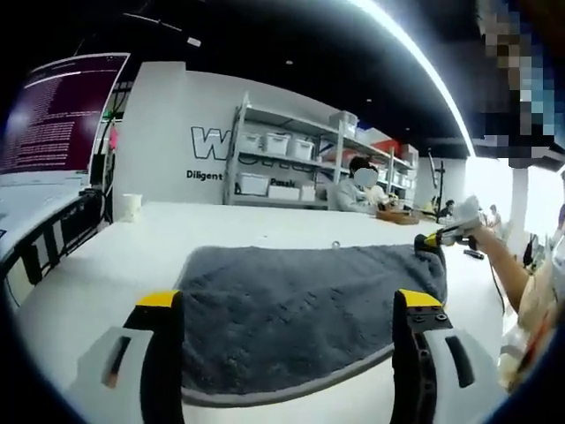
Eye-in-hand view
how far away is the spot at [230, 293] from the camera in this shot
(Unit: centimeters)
About 22.5 cm.
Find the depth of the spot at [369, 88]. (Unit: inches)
About 94.1 in.
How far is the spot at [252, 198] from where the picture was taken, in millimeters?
About 2359 mm.
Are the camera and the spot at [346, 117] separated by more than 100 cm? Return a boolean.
True
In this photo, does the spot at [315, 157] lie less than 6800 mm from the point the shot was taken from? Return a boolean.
True
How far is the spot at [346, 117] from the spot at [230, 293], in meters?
About 3.185 m.
